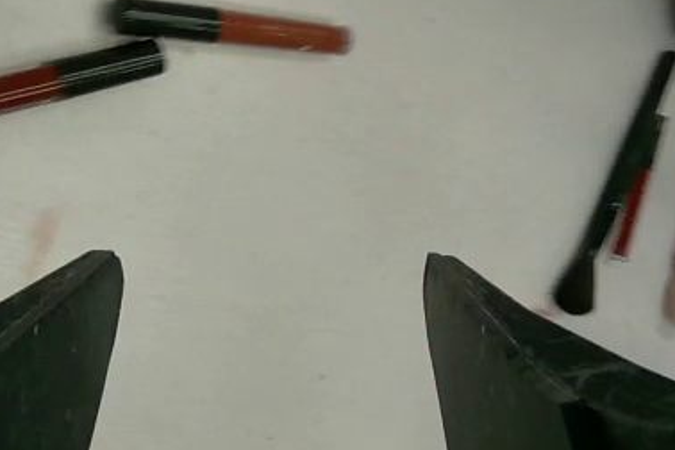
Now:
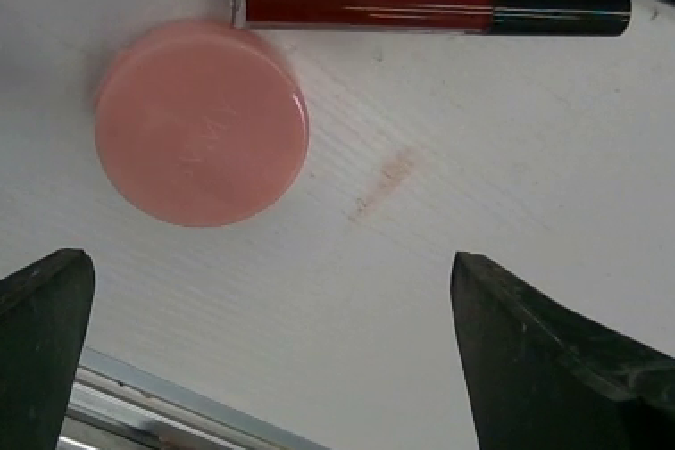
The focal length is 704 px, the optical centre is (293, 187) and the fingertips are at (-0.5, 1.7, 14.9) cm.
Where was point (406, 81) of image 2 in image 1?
[21, 155]
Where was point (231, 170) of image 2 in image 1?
out of view
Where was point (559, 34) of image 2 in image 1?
[120, 83]
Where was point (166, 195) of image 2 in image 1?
out of view
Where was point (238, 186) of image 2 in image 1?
out of view
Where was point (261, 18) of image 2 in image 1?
out of view
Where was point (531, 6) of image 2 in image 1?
[88, 67]
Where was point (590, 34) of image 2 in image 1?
[143, 76]
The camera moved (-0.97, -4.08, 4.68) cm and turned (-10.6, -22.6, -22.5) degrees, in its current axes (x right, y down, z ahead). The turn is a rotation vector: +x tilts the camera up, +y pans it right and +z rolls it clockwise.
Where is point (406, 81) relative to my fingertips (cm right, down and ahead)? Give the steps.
Same point in image 1: (21, 155)
Lens distortion: small
Corrected for the turn = (21, 155) rotated by (10.6, 22.6, 22.5) degrees = (358, -17)
Parallax in y = -17 - 81 = -98 px
Pixels from centre = -17 - 187 = -204 px
Depth = (focal length * move down - pixels from centre * move ahead) / parallax = (704 * (-4.08) - (-204) * 4.68) / (-98) = (-2872.32 - (-954.72)) / (-98) = -1917.6 / (-98) = 19.6 cm
Right of the camera = (x - centre x) * depth / focal length = (406 - 293) * 19.6 / 704 = 3.1 cm
Down from the camera = (y - centre y) * depth / focal length = (81 - 187) * 19.6 / 704 = -3.0 cm
Offset = (right, down, depth) - fingertips = (3.1, -3.0, 19.6) - (-0.5, 1.7, 14.9) = (3.6, -4.7, 4.7) cm
Between the fingers? no
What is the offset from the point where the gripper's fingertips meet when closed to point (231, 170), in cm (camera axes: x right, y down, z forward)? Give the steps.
Same point in image 1: out of view, so can't triangulate
Estimated depth ~ 18.5 cm
Right of the camera = (x - centre x) * depth / focal length = (231 - 293) * 18.5 / 704 = -1.6 cm
Down from the camera = (y - centre y) * depth / focal length = (170 - 187) * 18.5 / 704 = -0.4 cm
Offset = (right, down, depth) - fingertips = (-1.6, -0.4, 18.5) - (-0.5, 1.7, 14.9) = (-1.1, -2.1, 3.6) cm
Between the fingers? no
